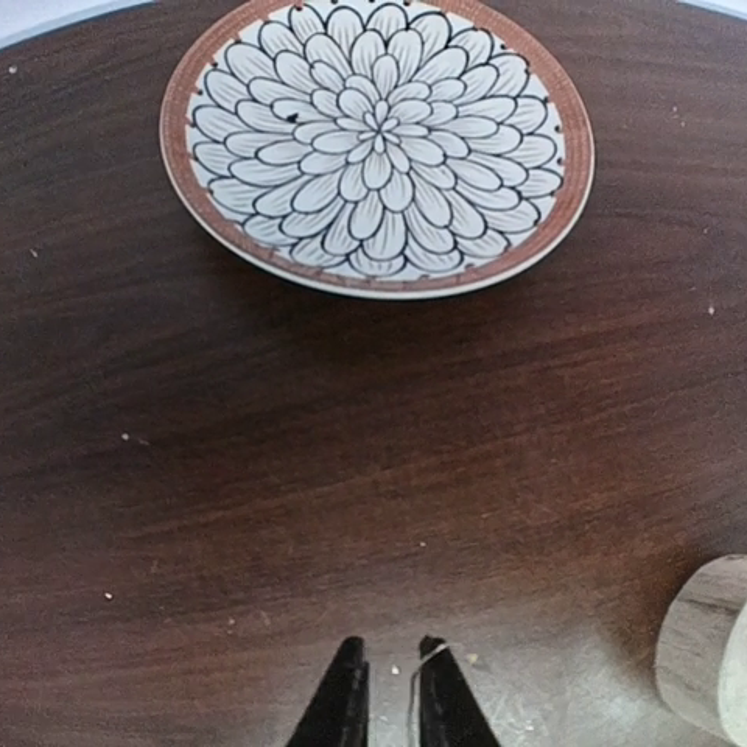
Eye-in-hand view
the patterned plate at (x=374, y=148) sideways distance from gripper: Left by 11mm.
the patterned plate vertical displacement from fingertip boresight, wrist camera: Up by 96mm.
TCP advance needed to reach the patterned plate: 205mm.
